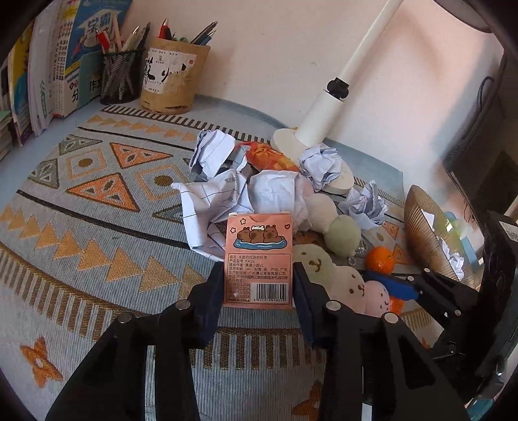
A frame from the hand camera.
- Test: the orange box width greater than 1.8 cm?
A) Yes B) No
- A
- Estimate the actual length of the orange box.
A) 3 cm B) 5 cm C) 2 cm
- B
- Let me know the depth of the small plush toy @ (342, 233).
A) 19 cm B) 4 cm C) 9 cm
- A
- In terms of depth, which comes first from the camera: the orange box or the white lamp?
A) the orange box B) the white lamp
- A
